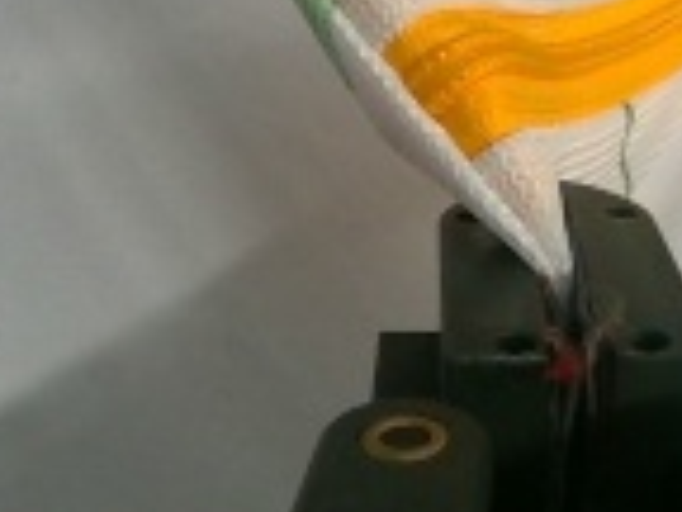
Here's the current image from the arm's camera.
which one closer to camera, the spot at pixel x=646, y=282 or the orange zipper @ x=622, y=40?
the spot at pixel x=646, y=282
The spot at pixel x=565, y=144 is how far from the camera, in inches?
about 6.9 inches
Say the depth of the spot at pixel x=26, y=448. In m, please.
about 0.122 meters
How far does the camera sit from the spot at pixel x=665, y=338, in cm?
about 8.1 centimeters
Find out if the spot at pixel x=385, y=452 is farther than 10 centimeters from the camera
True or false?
false
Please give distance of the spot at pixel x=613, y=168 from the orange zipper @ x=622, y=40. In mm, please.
about 27 millimeters
